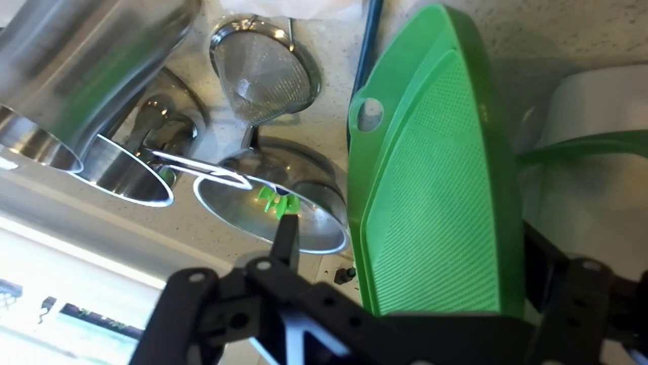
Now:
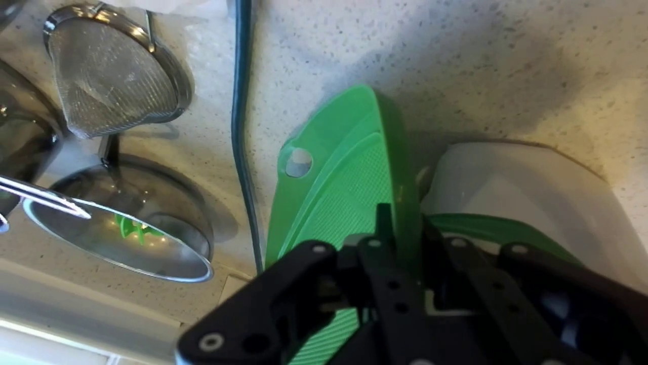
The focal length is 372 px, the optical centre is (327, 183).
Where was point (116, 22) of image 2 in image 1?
[263, 29]
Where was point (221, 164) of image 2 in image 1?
[333, 146]
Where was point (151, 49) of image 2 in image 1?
[291, 48]
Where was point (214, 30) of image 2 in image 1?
[344, 29]
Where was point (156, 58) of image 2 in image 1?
[295, 55]
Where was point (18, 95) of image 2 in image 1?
[176, 95]
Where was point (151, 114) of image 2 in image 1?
[287, 104]
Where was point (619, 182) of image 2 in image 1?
out of view
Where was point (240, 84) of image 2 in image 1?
[362, 74]
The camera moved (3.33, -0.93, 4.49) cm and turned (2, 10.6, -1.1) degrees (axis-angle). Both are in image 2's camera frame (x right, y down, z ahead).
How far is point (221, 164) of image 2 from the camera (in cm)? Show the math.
Match in image 1: (333, 146)
Lens distortion: small
Without the rotation = (333, 146) rotated by (-2, -10.6, 1.1) degrees = (264, 158)
Parallax in x = 264 − 221 = 43 px
Pixels from centre = 264 − 327 = -63 px
Depth = (focal length × move right − pixels from centre × move ahead) ÷ parallax = (372 × 3.33 − (-63) × 4.49) ÷ 43 = (1238.76 − (-282.87)) ÷ 43 = 1521.63 ÷ 43 = 35.4 cm
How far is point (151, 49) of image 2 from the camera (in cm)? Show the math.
Match in image 1: (291, 48)
Lens distortion: small
Without the rotation = (291, 48) rotated by (-2, -10.6, 1.1) degrees = (223, 57)
Parallax in x = 223 − 151 = 72 px
Pixels from centre = 223 − 327 = -104 px
Depth = (focal length × move right − pixels from centre × move ahead) ÷ parallax = (372 × 3.33 − (-104) × 4.49) ÷ 72 = (1238.76 − (-466.96)) ÷ 72 = 1705.72 ÷ 72 = 23.7 cm
